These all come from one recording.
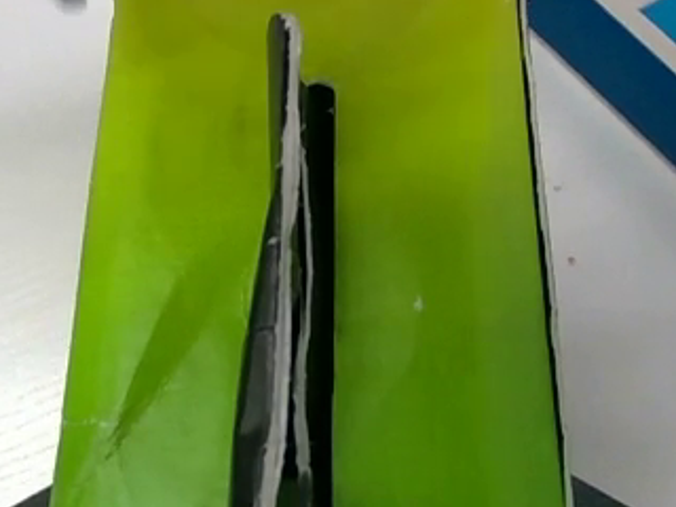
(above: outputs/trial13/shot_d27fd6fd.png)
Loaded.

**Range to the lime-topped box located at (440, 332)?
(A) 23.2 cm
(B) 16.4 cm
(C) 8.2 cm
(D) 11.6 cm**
(C)

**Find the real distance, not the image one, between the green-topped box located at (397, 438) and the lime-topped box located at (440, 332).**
1.2 cm.

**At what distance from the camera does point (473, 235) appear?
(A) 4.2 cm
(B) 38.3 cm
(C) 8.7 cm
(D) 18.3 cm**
(C)

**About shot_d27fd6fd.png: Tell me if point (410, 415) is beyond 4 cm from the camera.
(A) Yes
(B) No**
(A)

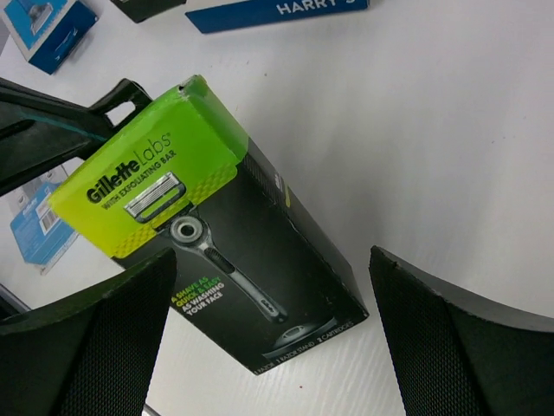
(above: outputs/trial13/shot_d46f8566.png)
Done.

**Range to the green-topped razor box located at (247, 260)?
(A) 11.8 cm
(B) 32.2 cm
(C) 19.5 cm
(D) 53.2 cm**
(C)

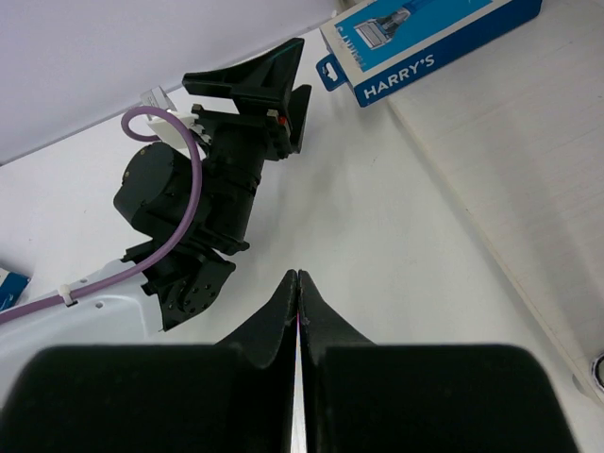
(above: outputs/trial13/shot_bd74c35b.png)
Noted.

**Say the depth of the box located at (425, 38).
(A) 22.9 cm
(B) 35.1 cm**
(B)

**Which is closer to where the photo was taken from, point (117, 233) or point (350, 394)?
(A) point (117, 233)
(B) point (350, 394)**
(B)

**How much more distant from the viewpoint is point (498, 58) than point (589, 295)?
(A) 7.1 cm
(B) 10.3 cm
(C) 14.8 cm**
(B)

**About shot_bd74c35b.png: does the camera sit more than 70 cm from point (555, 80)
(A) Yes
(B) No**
(B)

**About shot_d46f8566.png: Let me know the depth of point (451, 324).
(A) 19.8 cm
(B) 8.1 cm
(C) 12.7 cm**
(B)

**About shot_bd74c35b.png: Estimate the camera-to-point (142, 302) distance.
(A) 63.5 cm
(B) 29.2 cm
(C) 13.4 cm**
(B)

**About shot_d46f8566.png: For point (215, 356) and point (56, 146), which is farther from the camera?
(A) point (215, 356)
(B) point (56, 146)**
(A)

